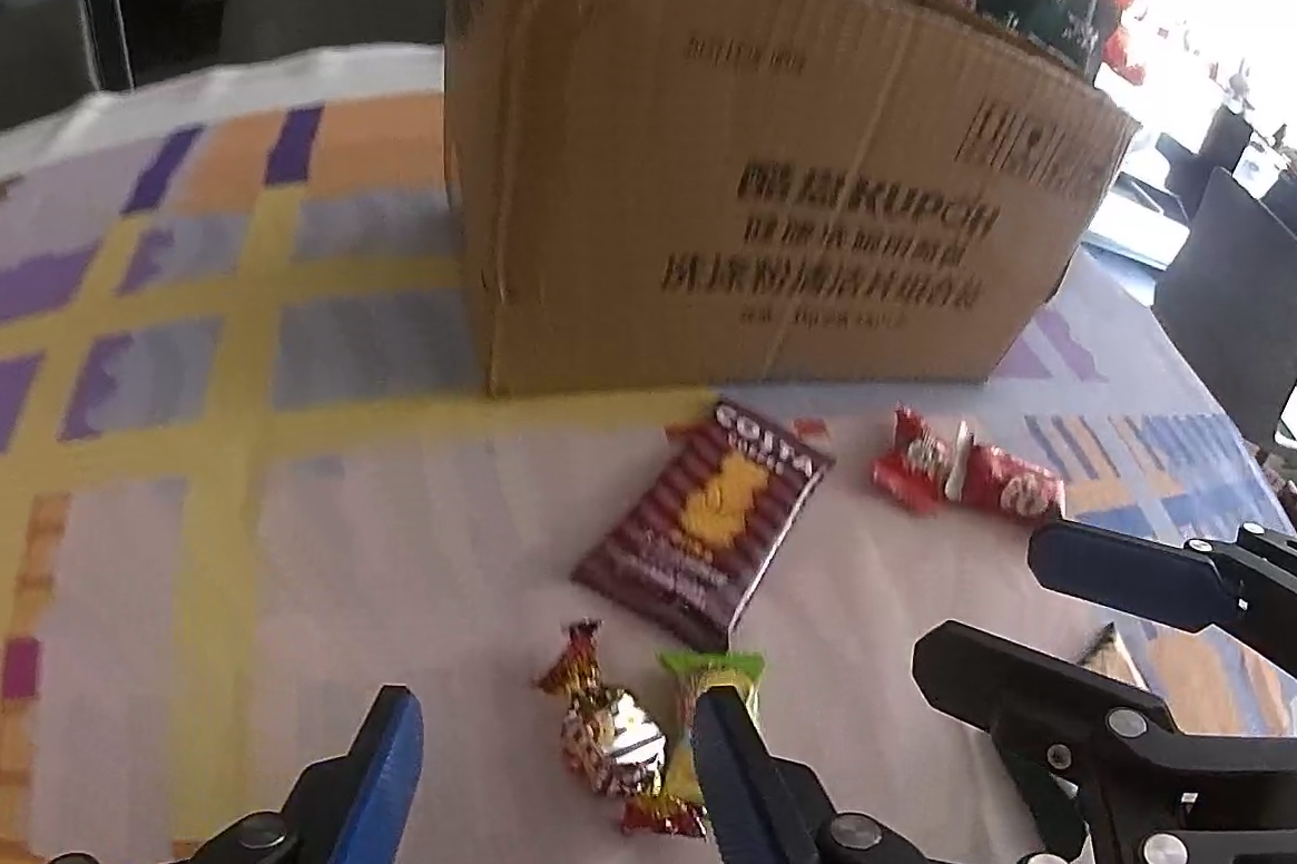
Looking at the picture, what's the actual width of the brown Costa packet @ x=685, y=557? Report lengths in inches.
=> 1.6 inches.
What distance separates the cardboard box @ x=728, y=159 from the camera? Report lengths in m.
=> 0.157 metres.
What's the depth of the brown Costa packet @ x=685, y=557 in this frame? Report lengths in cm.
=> 18.5 centimetres.
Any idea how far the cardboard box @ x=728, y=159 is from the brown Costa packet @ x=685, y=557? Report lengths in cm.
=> 10.9 centimetres.
